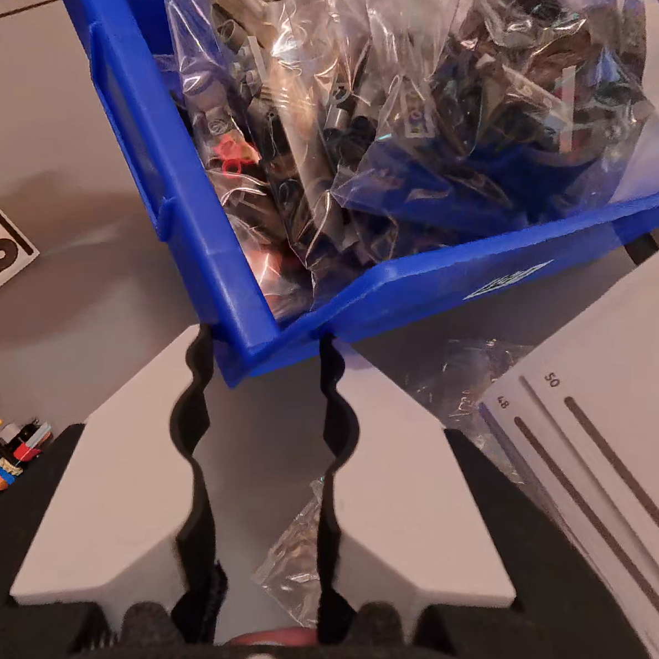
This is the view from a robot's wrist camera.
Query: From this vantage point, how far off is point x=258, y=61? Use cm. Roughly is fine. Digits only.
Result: 16
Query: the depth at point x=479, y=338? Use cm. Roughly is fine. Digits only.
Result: 30
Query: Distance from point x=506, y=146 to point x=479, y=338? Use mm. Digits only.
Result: 179
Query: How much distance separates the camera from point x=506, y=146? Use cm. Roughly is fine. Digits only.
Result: 13
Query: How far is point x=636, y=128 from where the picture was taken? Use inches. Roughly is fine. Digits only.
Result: 6
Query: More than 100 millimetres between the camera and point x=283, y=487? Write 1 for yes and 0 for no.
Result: 1
